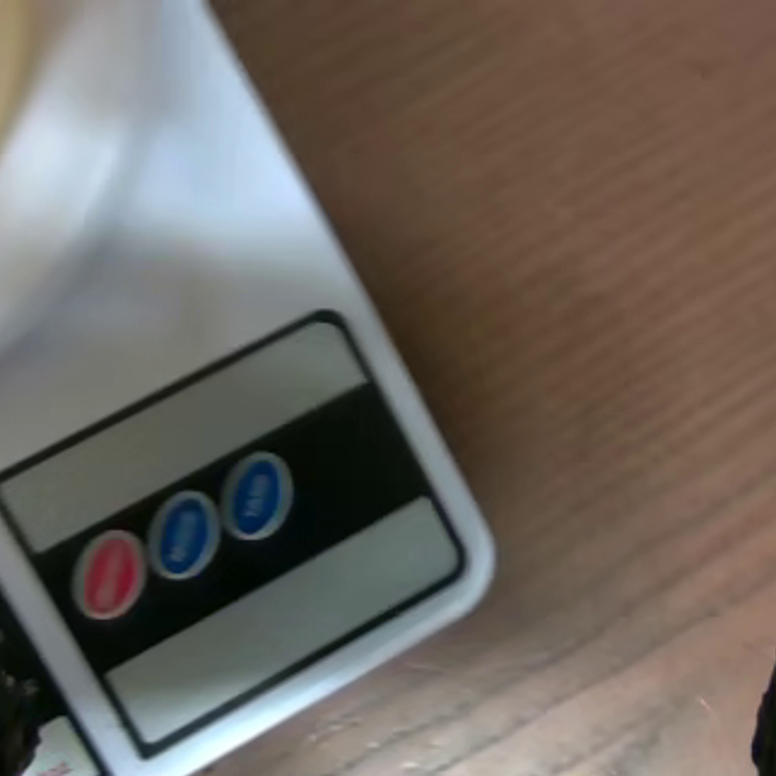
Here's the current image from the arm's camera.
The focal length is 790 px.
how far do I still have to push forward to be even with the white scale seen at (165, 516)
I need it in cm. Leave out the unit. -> 4.5
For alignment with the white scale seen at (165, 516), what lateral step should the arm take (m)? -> 0.040 to the left
